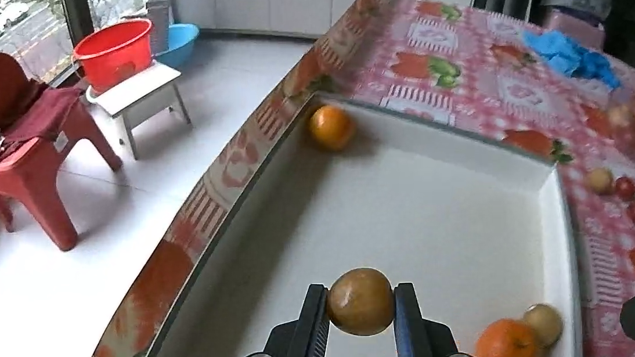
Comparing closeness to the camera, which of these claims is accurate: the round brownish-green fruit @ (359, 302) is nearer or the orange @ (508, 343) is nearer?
The round brownish-green fruit is nearer.
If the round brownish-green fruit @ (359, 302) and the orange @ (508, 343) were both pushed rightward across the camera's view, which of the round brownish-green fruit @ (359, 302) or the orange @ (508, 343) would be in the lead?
The orange.
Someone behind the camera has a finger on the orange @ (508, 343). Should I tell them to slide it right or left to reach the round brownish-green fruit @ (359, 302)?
Left.
